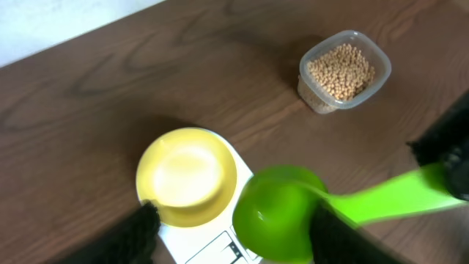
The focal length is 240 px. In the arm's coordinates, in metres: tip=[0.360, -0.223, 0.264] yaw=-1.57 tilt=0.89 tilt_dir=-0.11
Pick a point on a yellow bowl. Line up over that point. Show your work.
Yellow bowl: at (186, 171)
Going straight down, the gripper lands at: (231, 217)
Gap right in the image ≈ -0.037 m
Gap up in the image ≈ 0.077 m
Image right, in the arm's axes = (cos(yaw), sin(yaw)) = (cos(-1.57), sin(-1.57)) = (0.001, -1.000)
Image up, in the arm's axes = (-sin(yaw), cos(yaw)) = (1.000, 0.001)
Move = gap right × image right + gap up × image up = -0.037 × (0.001, -1.000) + 0.077 × (1.000, 0.001) = (0.077, 0.037) m
New position = tip + move = (0.360, -0.223) + (0.077, 0.037) = (0.437, -0.186) m
Distance to move = √(0.077² + 0.037²) = 0.085 m
Lined up before the move (within 0.02 m)? 0.085 ≥ 0.02, so no
